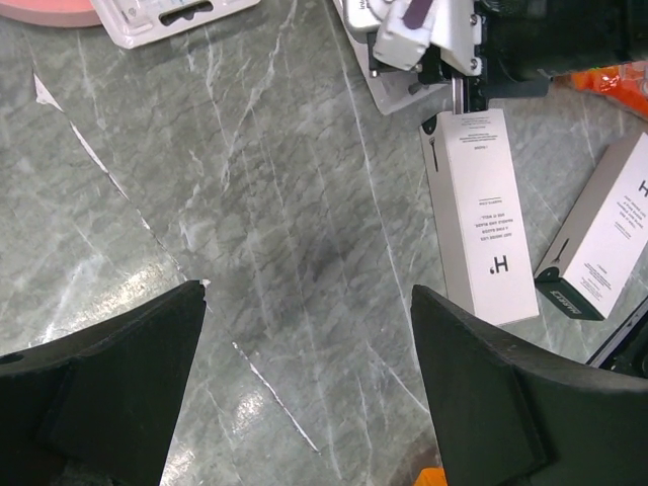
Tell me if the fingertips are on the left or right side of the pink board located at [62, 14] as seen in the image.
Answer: right
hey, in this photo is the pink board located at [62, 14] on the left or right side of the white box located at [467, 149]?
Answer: left
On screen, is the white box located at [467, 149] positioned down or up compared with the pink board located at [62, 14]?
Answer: down
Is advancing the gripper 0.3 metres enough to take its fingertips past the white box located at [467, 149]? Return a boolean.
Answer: true
